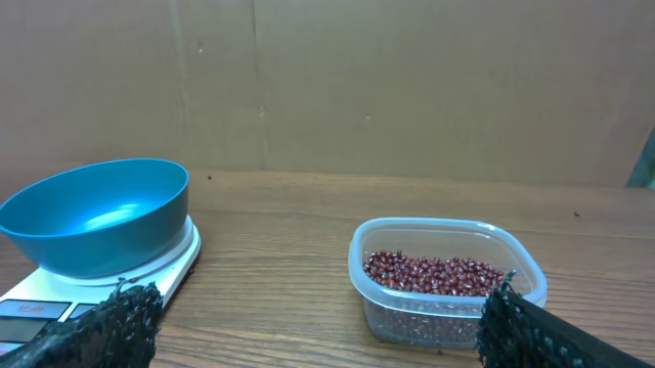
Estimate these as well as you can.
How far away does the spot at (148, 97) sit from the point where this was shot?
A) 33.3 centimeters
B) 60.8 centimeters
B
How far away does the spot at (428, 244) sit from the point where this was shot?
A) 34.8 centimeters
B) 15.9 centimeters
A
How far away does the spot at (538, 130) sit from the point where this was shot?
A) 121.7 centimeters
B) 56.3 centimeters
B
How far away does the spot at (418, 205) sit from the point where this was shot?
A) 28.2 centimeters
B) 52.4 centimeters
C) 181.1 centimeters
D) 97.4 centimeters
B
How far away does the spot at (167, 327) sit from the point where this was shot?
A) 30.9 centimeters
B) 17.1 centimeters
A
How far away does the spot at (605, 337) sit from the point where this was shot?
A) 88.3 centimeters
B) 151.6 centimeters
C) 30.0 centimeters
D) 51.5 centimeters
C
